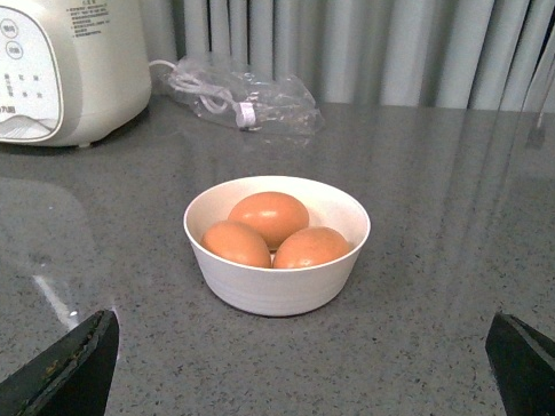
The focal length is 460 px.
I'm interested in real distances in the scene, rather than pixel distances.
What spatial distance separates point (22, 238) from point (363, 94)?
1.760 ft

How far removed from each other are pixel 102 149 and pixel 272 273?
0.338 meters

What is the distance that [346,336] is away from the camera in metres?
0.264

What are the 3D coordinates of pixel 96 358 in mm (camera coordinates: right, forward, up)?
(-35, 86, -29)

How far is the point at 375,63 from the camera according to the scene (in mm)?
697

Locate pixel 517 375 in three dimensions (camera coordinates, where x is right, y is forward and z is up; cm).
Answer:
(4.8, 9.1, -3.3)

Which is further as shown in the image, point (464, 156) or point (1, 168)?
point (464, 156)

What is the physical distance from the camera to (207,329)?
0.865 ft

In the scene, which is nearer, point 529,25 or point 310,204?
point 310,204

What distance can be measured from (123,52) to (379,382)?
42.7 centimetres

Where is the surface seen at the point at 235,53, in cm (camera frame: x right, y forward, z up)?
(-6.3, 67.3, 22.7)

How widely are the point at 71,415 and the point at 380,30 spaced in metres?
0.691

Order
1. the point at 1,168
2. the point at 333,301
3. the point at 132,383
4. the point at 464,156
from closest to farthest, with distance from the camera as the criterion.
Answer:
the point at 132,383 → the point at 333,301 → the point at 1,168 → the point at 464,156

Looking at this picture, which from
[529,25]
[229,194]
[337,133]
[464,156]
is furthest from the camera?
[529,25]

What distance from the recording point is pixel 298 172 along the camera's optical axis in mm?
470

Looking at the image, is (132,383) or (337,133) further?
(337,133)

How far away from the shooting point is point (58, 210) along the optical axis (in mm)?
380

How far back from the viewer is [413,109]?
0.672 metres

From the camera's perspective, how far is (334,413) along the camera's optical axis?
218 mm

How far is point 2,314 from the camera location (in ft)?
0.878

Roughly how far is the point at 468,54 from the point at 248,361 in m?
0.582

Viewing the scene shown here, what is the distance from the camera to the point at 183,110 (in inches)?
24.66

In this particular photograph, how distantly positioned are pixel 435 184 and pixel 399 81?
0.289 metres
